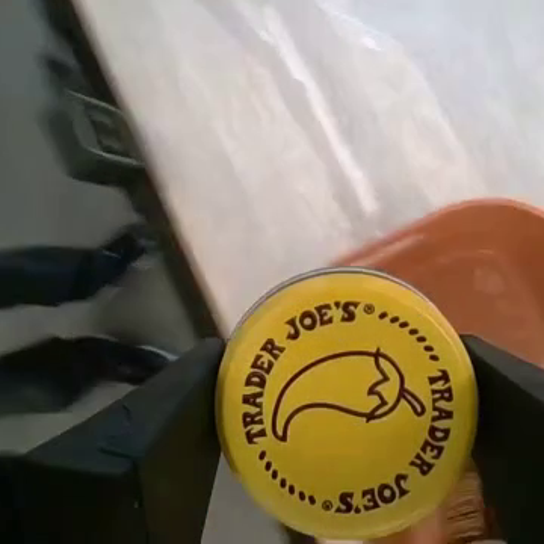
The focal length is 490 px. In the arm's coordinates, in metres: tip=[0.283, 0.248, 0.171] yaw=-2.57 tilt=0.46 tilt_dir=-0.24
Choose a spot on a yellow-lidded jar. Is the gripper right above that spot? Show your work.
Yellow-lidded jar: at (346, 396)
Where the gripper would land: (344, 357)
Gap right in the picture ≈ 0.005 m
Gap up in the picture ≈ -0.003 m
Picture right, in the arm's axes = (cos(yaw), sin(yaw)) = (cos(-2.57), sin(-2.57)) = (-0.841, -0.541)
Picture up, in the arm's axes = (-sin(yaw), cos(yaw)) = (0.541, -0.841)
Move = gap right * picture right + gap up * picture up = 0.005 * (-0.841, -0.541) + (-0.003) * (0.541, -0.841) = (-0.006, 0.000) m
Goal = tip + move = (0.283, 0.248) + (-0.006, 0.000) = (0.277, 0.248) m
Length of the move = sqrt((-0.006)^2 + 0.000^2) = 0.006 m
Lined up (within 0.02 m)? 0.006 < 0.02, so yes
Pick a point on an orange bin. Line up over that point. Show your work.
Orange bin: at (517, 287)
Where the gripper would land: (344, 357)
Gap right in the picture ≈ 0.051 m
Gap up in the picture ≈ 0.006 m
Picture right, in the arm's axes = (cos(yaw), sin(yaw)) = (cos(-2.57), sin(-2.57)) = (-0.841, -0.541)
Picture up, in the arm's axes = (-sin(yaw), cos(yaw)) = (0.541, -0.841)
Move = gap right * picture right + gap up * picture up = 0.051 * (-0.841, -0.541) + 0.006 * (0.541, -0.841) = (-0.040, -0.033) m
Goal = tip + move = (0.283, 0.248) + (-0.040, -0.033) = (0.243, 0.215) m
Length of the move = sqrt((-0.040)^2 + (-0.033)^2) = 0.052 m
Lined up before the move (within 0.02 m)? 0.052 >= 0.02, so no
